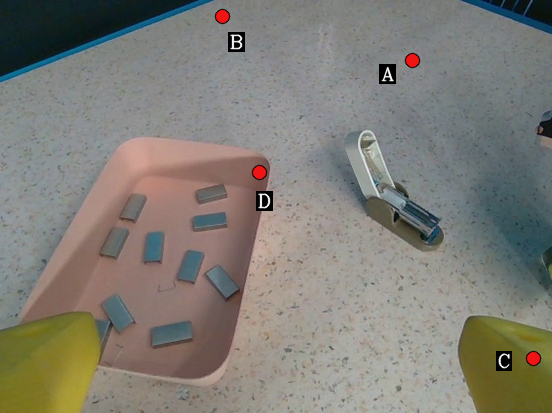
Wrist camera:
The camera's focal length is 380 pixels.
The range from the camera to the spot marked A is 0.480 meters.
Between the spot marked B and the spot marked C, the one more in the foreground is the spot marked C.
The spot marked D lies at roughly 0.319 meters from the camera.
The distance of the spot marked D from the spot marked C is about 0.263 meters.
